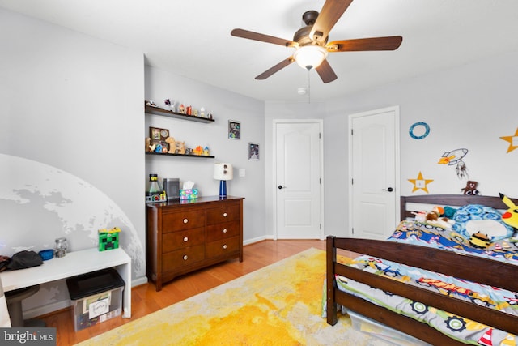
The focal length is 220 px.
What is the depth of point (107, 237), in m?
2.141
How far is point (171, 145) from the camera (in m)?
2.824
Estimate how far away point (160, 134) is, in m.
2.795
